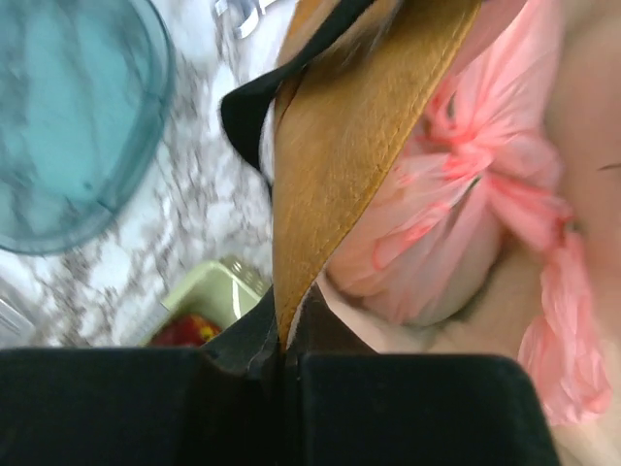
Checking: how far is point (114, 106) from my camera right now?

15.2 in

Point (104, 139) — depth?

15.4 in

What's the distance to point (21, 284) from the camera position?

16.3 in

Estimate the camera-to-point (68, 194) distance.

15.7 in

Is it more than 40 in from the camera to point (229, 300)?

no

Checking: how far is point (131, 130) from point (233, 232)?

5.8 in

